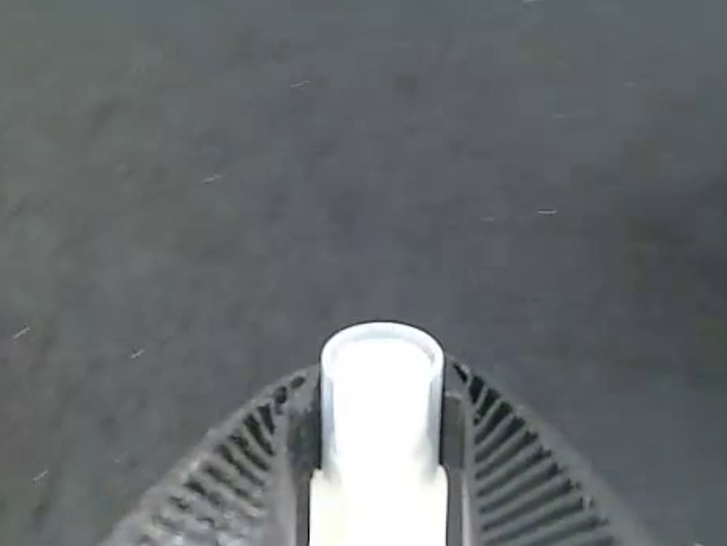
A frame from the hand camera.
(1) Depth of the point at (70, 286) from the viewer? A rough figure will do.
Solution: Its depth is about 28 cm.
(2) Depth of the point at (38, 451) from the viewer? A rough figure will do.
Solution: Its depth is about 27 cm.
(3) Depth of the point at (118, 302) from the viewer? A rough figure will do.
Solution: Its depth is about 27 cm.
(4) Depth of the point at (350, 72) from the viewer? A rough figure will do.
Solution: Its depth is about 28 cm.
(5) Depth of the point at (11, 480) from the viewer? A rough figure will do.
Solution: Its depth is about 26 cm.
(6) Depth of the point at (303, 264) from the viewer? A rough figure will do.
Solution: Its depth is about 26 cm.
